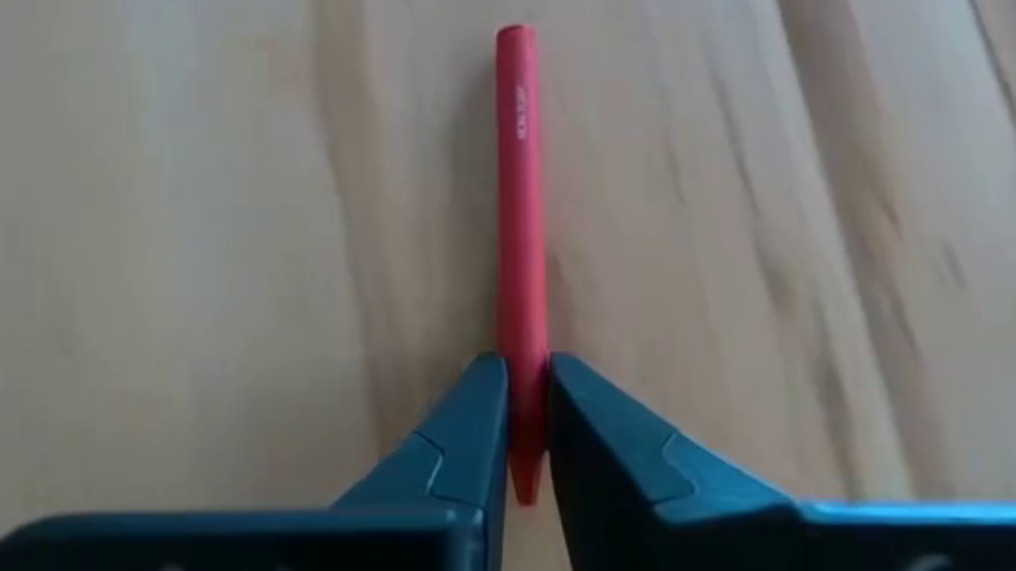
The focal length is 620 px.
Whats the length of the red crayon Somewhere around 3.2 inches.
